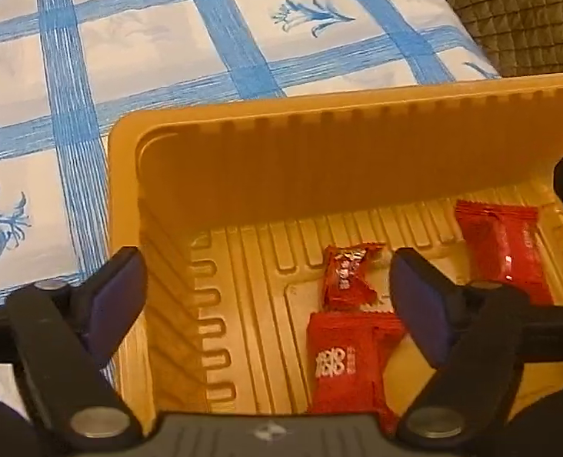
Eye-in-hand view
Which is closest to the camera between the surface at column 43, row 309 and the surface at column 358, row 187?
surface at column 43, row 309

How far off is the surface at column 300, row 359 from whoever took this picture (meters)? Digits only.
0.267

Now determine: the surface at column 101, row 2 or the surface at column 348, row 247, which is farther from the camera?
surface at column 101, row 2

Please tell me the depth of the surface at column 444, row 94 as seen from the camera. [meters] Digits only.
0.274

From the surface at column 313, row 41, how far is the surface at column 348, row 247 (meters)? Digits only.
0.171

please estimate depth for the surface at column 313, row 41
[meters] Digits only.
0.383

